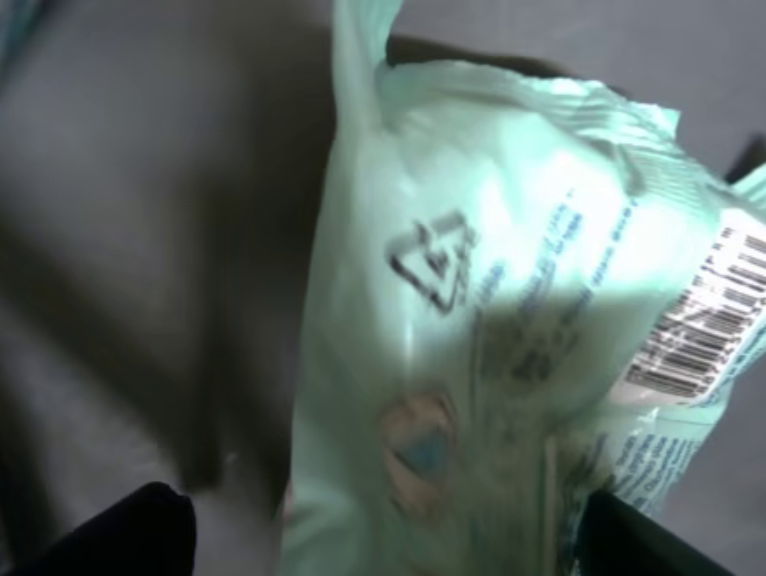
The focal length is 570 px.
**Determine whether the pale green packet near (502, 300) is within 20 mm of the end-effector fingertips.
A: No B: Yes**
A

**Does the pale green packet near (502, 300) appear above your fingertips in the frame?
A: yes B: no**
A

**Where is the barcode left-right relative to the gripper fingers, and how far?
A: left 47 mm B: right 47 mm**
B

